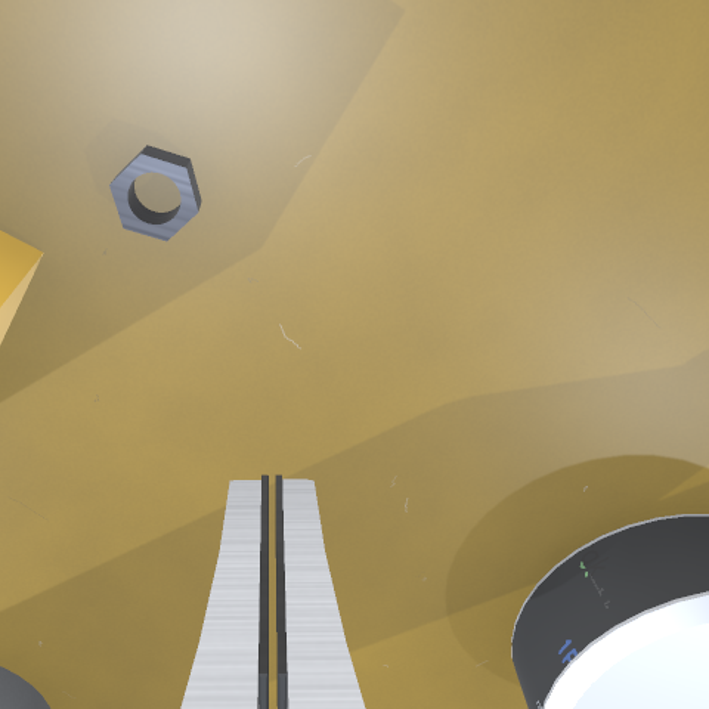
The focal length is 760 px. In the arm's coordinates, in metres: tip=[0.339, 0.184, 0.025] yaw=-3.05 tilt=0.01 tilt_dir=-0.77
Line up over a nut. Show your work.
Nut: pixel (145, 216)
Spot straight below the gripper: (272, 265)
Offset right in the image: about -0.027 m
Offset up in the image: about 0.013 m
Image right, in the arm's axes = (cos(yaw), sin(yaw)) = (cos(-3.05), sin(-3.05)) = (-0.996, -0.091)
Image up, in the arm's axes = (-sin(yaw), cos(yaw)) = (0.091, -0.996)
Move = offset right * image right + offset up * image up = -0.027 * (-0.996, -0.091) + 0.013 * (0.091, -0.996) = (0.028, -0.010) m
New position = tip + move = (0.339, 0.184) + (0.028, -0.010) = (0.367, 0.174) m
Length of the move = sqrt(0.028^2 + (-0.010)^2) = 0.030 m
Lined up already (within 0.02 m)? 0.030 >= 0.02, so no
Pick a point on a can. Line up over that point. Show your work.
Can: pixel (693, 625)
Spot straight below the gripper: (272, 265)
Offset right in the image: about 0.096 m
Offset up in the image: about -0.074 m
Image right, in the arm's axes = (cos(yaw), sin(yaw)) = (cos(-3.05), sin(-3.05)) = (-0.996, -0.091)
Image up, in the arm's axes = (-sin(yaw), cos(yaw)) = (0.091, -0.996)
Move = offset right * image right + offset up * image up = 0.096 * (-0.996, -0.091) + (-0.074) * (0.091, -0.996) = (-0.102, 0.065) m
New position = tip + move = (0.339, 0.184) + (-0.102, 0.065) = (0.237, 0.249) m
Length of the move = sqrt((-0.102)^2 + 0.065^2) = 0.121 m
Lined up already (within 0.02 m)? 0.121 >= 0.02, so no
